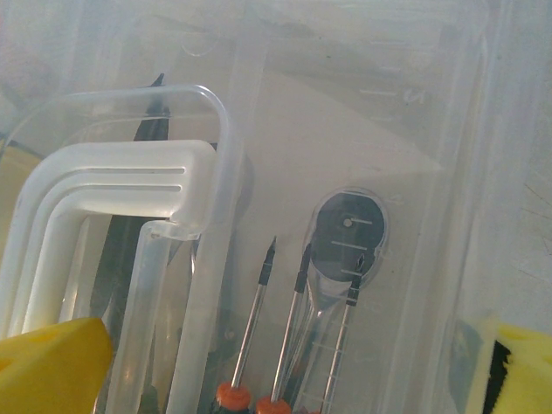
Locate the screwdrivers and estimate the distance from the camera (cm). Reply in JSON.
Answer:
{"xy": [249, 338], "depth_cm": 19.4}

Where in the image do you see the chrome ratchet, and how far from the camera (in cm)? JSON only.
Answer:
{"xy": [347, 233], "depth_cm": 18.6}

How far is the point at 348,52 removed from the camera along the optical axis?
193 mm

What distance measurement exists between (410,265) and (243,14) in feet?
0.58

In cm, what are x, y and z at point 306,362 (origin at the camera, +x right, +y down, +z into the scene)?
(1.6, 8.5, 18.6)

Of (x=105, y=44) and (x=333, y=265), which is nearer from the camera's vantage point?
(x=333, y=265)

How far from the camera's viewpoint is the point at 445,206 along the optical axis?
0.17 metres

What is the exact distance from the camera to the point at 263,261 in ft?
0.65

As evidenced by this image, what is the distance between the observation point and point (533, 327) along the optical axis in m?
0.16

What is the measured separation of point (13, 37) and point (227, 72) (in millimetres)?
182

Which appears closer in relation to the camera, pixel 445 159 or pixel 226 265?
pixel 445 159

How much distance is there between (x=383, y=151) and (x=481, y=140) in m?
0.05

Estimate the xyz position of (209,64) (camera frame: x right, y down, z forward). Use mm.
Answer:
(-42, -90, 214)

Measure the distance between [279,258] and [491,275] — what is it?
106 millimetres

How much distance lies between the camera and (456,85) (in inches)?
7.00

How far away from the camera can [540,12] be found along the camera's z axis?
0.558 feet

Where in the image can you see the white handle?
(112, 193)

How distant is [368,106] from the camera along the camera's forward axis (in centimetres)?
18.8

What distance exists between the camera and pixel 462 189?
0.17 metres
